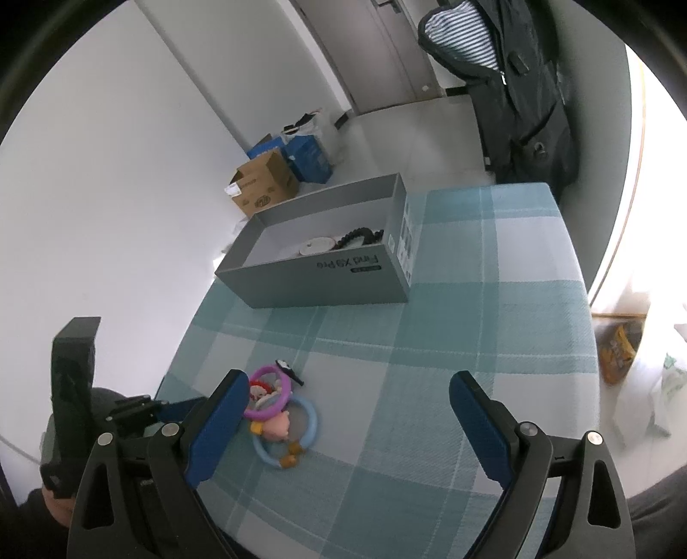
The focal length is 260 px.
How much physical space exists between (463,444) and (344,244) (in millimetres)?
218

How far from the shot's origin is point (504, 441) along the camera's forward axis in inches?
2.39

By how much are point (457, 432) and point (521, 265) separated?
0.439ft

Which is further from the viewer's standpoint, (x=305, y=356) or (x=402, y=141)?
(x=402, y=141)

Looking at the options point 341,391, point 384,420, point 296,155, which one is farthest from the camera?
point 296,155

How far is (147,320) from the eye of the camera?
0.81m

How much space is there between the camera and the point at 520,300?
161mm

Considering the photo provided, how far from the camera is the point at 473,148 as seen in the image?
3.420 ft

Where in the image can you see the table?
[493, 301]

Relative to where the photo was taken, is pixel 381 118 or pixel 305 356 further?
pixel 381 118

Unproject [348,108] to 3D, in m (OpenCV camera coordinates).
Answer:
(-0.026, -1.785, 2.026)

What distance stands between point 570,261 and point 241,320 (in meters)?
0.33

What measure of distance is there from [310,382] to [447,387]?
10.4cm

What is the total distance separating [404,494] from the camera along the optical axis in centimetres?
12.1

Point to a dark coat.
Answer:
(515, 86)

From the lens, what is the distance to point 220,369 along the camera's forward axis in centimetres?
25.0

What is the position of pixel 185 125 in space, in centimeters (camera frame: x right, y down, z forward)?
(-75.3, -77.9, 82.9)

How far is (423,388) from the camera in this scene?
159 mm

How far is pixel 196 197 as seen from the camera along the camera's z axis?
0.96m
